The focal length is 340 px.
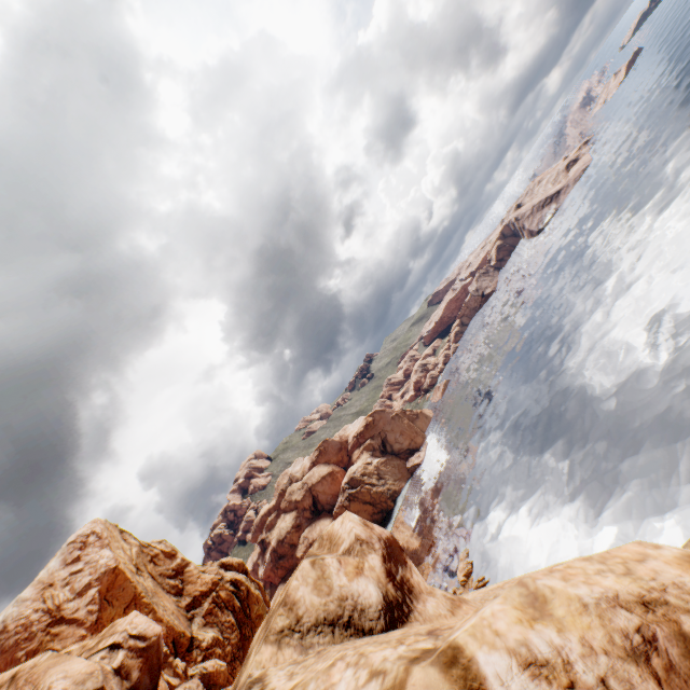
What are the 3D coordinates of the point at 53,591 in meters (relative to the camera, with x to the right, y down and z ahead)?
(-25.98, 21.95, 30.73)

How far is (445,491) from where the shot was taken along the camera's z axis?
74.9m

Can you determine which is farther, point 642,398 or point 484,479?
point 484,479

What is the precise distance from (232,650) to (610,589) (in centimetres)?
4952

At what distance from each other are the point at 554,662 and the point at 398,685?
754 mm

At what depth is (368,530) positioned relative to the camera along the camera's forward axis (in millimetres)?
4680

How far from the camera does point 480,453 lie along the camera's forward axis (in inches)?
2763

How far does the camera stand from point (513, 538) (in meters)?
46.3

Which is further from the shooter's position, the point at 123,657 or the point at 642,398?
the point at 642,398

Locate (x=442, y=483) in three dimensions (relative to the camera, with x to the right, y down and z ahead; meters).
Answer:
(22.31, 31.67, 78.88)

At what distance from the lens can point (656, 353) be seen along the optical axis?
42.2 m

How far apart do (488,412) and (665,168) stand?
5942 centimetres

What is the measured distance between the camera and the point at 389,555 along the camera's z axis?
4.27 m

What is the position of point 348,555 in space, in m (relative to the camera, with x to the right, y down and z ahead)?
(0.05, 2.54, 4.16)

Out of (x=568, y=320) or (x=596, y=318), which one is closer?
(x=596, y=318)

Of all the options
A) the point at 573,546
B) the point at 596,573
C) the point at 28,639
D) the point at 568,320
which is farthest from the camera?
the point at 568,320

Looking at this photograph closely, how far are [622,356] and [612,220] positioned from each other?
46570mm

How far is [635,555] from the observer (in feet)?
7.09

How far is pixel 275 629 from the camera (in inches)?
128

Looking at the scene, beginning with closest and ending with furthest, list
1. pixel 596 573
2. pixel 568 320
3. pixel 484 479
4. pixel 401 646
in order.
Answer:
1. pixel 596 573
2. pixel 401 646
3. pixel 484 479
4. pixel 568 320

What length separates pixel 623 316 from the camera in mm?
52531

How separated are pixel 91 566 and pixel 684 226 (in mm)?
86274

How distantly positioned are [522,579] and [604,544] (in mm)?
43983
